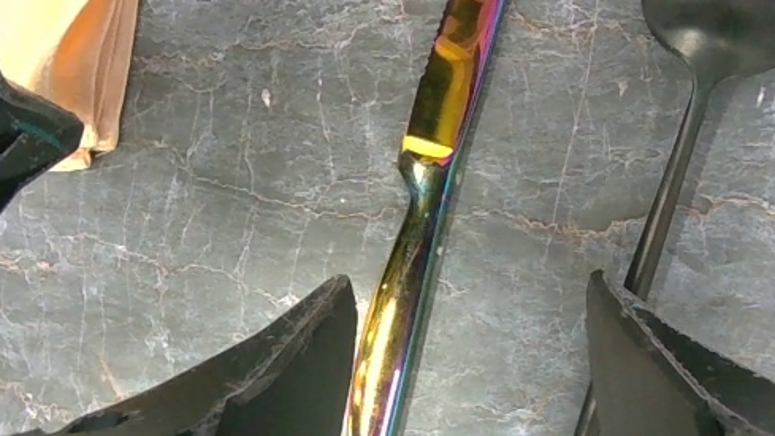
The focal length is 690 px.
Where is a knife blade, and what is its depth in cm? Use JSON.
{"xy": [463, 42], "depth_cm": 21.3}
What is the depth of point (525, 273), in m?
0.212
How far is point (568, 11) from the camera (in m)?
0.211
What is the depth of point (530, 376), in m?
0.211
